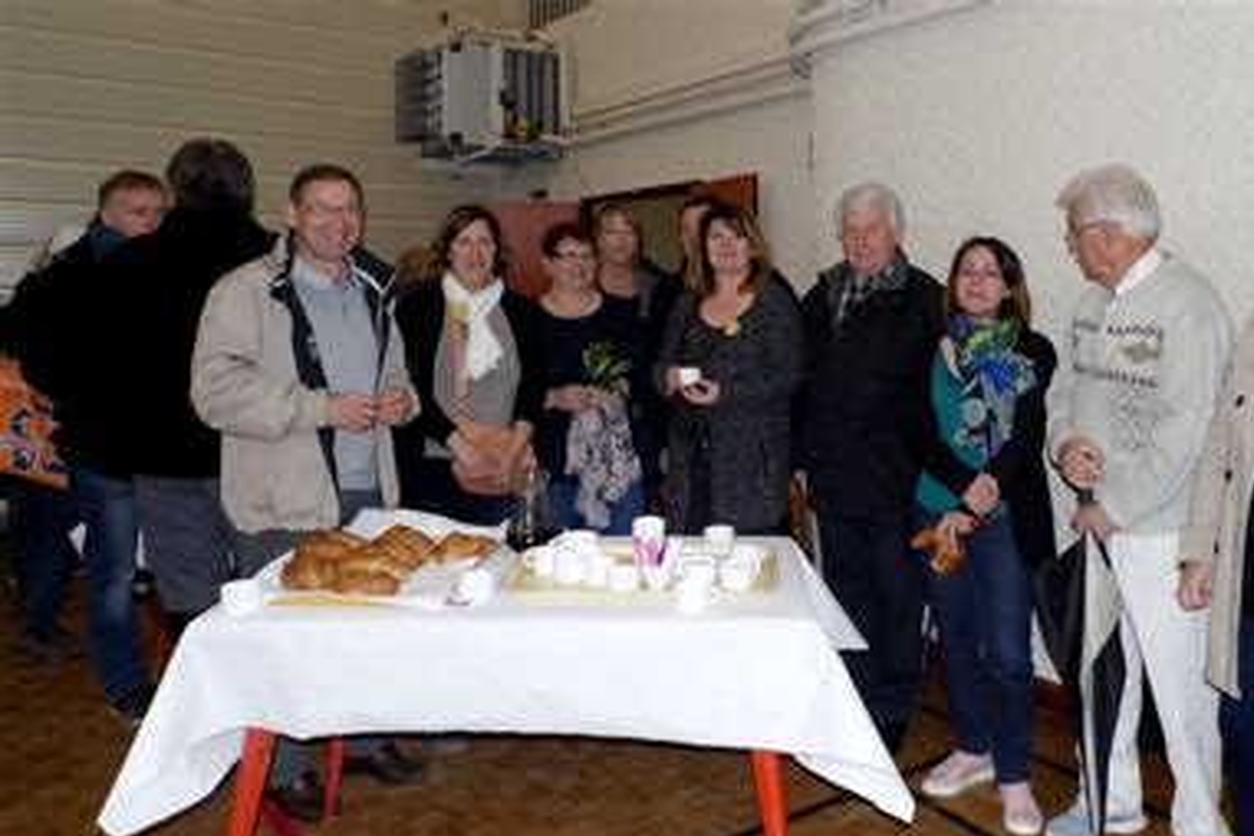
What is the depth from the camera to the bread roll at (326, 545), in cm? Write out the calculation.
Edges: (295, 549), (366, 541)
Actual size across the line of sight ≈ 13.9 cm
Size in pixels = sqrt((366 - 295)^2 + (549 - 541)^2) = 71 px
Focal length ≈ 1050 px
Distance = focal length * actual size / size in pixels = 1050 * 13.9 / 71 = 205.6 cm
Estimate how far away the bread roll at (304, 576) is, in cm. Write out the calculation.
Edges: (281, 573), (333, 576)
Actual size across the line of sight ≈ 9.5 cm
Size in pixels = sqrt((333 - 281)^2 + (576 - 573)^2) = 52 px
Distance = focal length * actual size / size in pixels = 1050 * 9.5 / 52 = 191.8 cm
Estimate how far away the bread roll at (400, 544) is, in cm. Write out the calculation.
Edges: (384, 531), (431, 559)
Actual size across the line of sight ≈ 11.2 cm
Size in pixels = sqrt((431 - 384)^2 + (559 - 531)^2) = 55 px
Distance = focal length * actual size / size in pixels = 1050 * 11.2 / 55 = 213.8 cm
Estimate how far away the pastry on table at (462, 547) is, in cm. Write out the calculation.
Edges: (435, 550), (497, 544)
Actual size across the line of sight ≈ 13.0 cm
Size in pixels = sqrt((497 - 435)^2 + (550 - 544)^2) = 62 px
Distance = focal length * actual size / size in pixels = 1050 * 13.0 / 62 = 220.2 cm
